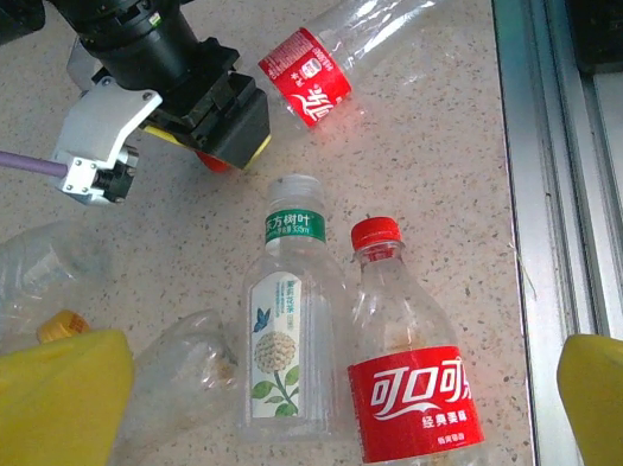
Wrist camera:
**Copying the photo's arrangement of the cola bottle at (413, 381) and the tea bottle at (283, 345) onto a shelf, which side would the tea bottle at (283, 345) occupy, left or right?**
left

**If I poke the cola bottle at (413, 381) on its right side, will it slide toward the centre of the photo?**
yes

